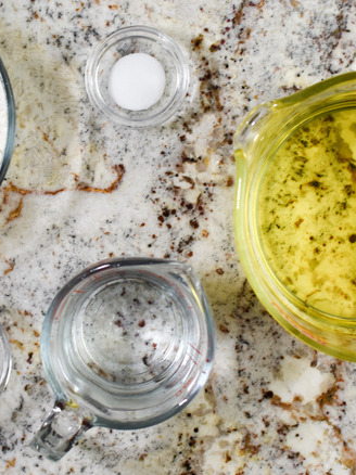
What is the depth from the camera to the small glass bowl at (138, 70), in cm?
65.8
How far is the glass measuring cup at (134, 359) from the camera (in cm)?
64.0
